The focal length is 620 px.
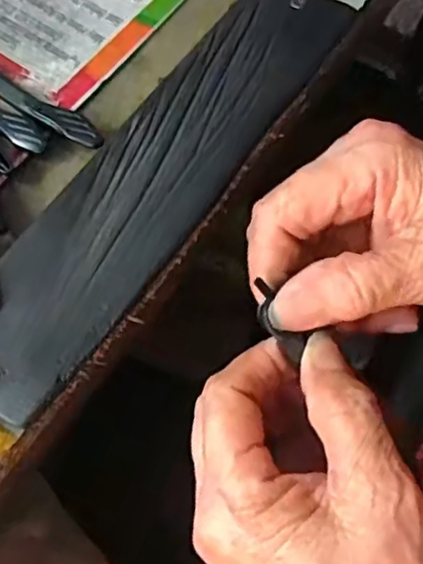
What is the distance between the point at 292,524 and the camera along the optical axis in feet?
0.60

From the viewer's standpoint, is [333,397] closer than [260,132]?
Yes

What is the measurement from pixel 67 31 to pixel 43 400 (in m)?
0.18

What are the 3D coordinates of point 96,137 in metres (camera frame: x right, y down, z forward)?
(-0.047, -0.059, 0.247)

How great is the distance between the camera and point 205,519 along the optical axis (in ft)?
0.62

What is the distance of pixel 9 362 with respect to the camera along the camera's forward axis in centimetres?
21.1

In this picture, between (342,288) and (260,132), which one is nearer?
(342,288)

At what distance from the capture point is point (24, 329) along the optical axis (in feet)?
0.71

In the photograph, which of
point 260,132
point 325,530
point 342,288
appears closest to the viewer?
point 325,530

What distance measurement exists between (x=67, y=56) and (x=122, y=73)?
1.08 inches

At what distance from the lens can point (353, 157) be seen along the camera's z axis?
8.24 inches

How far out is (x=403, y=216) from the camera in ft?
0.70

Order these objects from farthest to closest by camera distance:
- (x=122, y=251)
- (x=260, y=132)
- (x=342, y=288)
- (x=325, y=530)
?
1. (x=260, y=132)
2. (x=122, y=251)
3. (x=342, y=288)
4. (x=325, y=530)

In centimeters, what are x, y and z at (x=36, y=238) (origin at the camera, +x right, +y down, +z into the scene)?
(-6.7, -1.7, 23.3)

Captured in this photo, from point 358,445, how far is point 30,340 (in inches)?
4.48

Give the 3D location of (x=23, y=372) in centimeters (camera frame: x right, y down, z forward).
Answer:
(-6.5, 3.1, 21.0)

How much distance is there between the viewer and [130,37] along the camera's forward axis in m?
0.28

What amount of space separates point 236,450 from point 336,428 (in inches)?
1.28

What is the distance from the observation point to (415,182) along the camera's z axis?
8.21 inches

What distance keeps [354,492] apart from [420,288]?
6.8 cm

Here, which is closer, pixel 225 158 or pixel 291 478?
pixel 291 478

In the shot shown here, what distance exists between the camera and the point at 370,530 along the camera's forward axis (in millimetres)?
181
